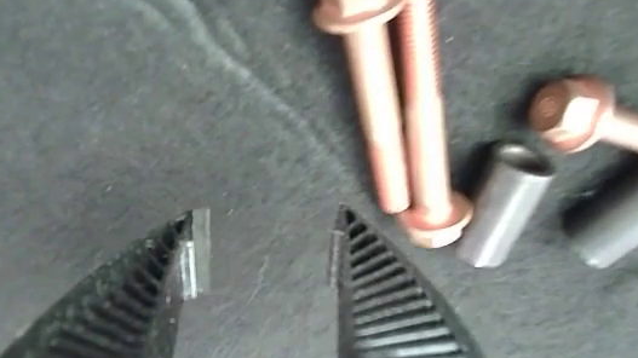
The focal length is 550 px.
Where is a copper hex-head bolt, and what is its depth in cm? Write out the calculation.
Pixel: (574, 111)
Edge pixels: (588, 146), (590, 75)
Apparent size = √((590 − 588)² + (146 − 75)²) = 71 px
True size ≈ 1.7 cm
Depth = focal length × true size / apparent size = 550 × 1.7 / 71 = 13.2 cm
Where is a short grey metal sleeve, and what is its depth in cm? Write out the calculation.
Pixel: (521, 173)
Edge pixels: (472, 264), (529, 149)
Apparent size = √((529 − 472)² + (264 − 149)²) = 128 px
True size ≈ 3.4 cm
Depth = focal length × true size / apparent size = 550 × 3.4 / 128 = 14.6 cm
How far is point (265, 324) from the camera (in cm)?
18.6
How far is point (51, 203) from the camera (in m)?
0.165
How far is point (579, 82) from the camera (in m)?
0.128
